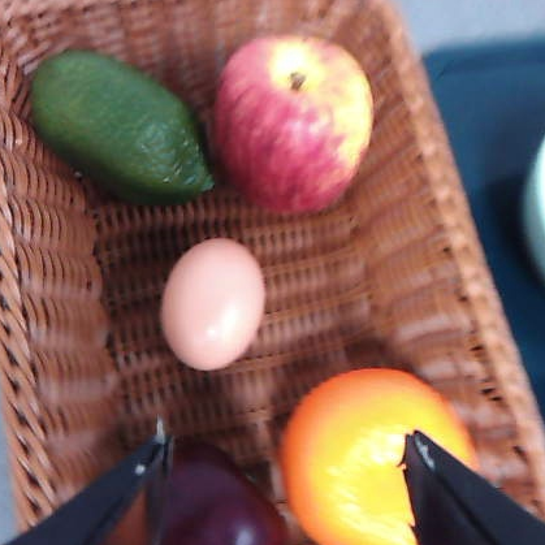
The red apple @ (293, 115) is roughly 68 mm across.
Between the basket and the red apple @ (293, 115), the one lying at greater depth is the basket.
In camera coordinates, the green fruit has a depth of 244 mm.
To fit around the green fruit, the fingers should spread 50 mm.
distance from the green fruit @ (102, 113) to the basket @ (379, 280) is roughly 148 mm
